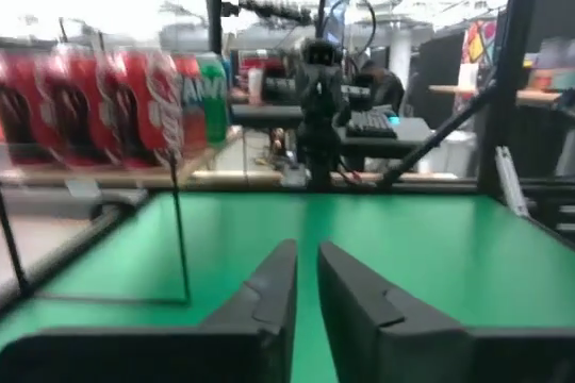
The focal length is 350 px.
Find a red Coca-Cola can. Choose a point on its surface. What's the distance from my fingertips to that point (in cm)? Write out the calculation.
Where the fingertips would meet: pixel (307, 254), depth ~ 11.0 cm
Red Coca-Cola can: pixel (148, 94), depth ~ 32.8 cm
Ahead = object depth - fingertip depth = 32.8 - 11.0 = 21.8 cm
Right of the fingertips ~ -13.2 cm
Down from the fingertips ~ -11.5 cm
Distance = sqrt(ahead**2 + right**2 + down**2) = sqrt(21.8**2 + (-13.2)**2 + (-11.5)**2) = 28.0 cm
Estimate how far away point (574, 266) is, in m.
0.460
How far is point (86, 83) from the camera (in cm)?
33.6
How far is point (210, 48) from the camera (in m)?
1.168
